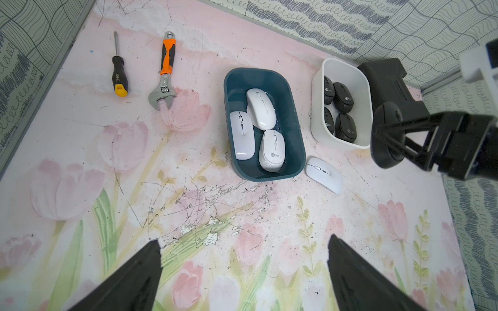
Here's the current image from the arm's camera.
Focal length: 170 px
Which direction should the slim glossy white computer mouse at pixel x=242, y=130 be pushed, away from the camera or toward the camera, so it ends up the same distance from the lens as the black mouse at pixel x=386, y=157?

toward the camera

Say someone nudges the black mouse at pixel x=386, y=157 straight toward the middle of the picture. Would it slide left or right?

left

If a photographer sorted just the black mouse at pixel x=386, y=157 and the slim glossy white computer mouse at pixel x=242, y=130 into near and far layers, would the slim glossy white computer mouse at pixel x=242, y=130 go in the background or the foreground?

the background

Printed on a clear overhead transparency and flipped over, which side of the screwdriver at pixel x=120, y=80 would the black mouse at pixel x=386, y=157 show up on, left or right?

left

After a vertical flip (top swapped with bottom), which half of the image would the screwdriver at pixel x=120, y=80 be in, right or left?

left

